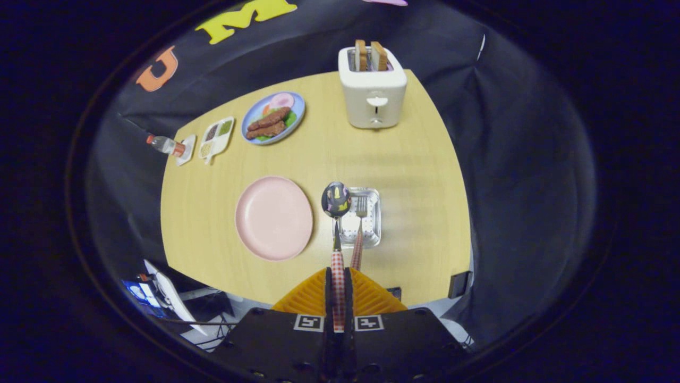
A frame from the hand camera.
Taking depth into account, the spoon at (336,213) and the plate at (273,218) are 23.1 centimetres apart.
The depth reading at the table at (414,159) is 35.8 centimetres.
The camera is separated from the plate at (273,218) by 35.4 centimetres.
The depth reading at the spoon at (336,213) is 18.1 centimetres.
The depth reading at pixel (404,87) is 22.7 centimetres.
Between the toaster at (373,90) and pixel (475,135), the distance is 66.3 centimetres.
